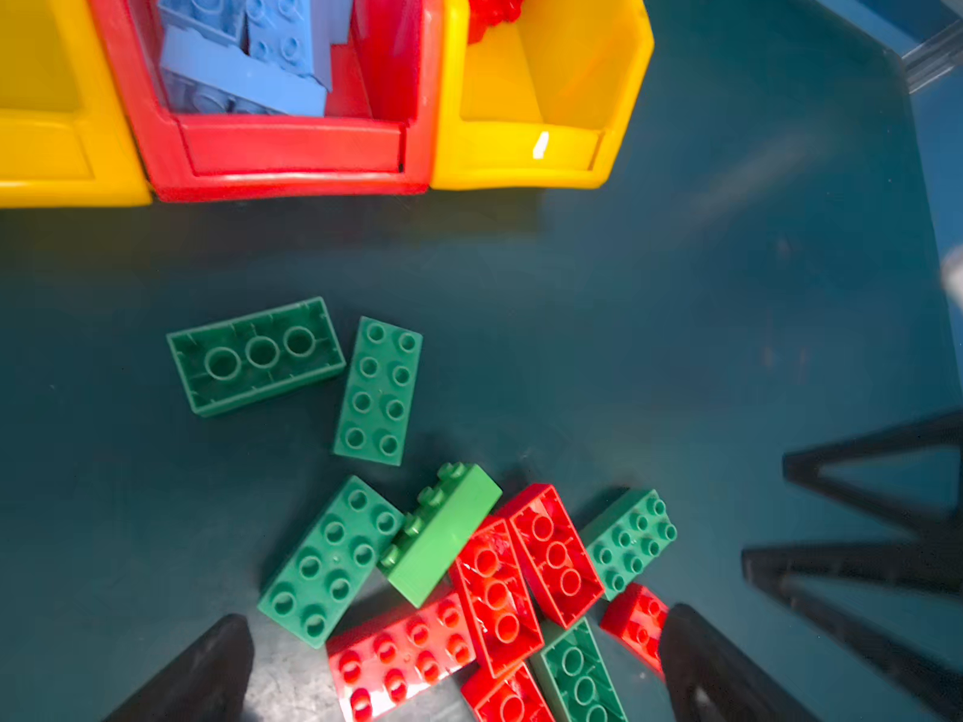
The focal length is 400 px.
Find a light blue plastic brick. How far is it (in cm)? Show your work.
Location: (287, 23)
Endpoints: (249, 45), (330, 45)
Span in pixels = 330 - 249 = 81 px
Real span ≈ 3.5 cm
Depth = focal length × real span / span in pixels = 400 × 3.5 / 81 = 17.3 cm
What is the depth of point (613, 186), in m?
0.29
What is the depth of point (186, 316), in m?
0.18
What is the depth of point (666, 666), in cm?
9.0
